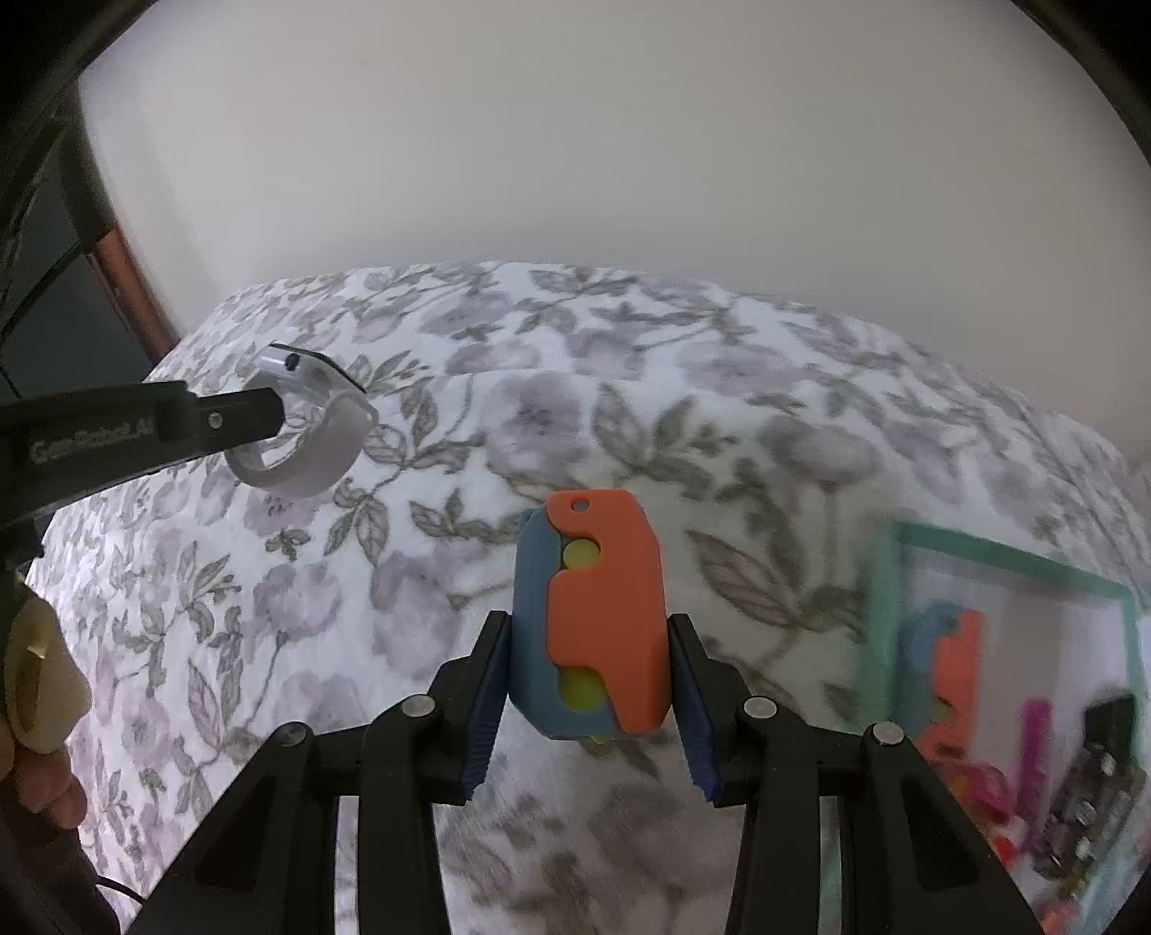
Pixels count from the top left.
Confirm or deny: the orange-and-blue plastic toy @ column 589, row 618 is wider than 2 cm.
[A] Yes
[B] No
A
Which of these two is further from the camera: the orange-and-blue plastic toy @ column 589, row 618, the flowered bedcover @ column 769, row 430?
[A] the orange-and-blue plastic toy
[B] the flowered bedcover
B
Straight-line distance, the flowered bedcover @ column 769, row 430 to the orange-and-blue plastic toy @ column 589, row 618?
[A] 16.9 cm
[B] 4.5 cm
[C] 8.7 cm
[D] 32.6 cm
A
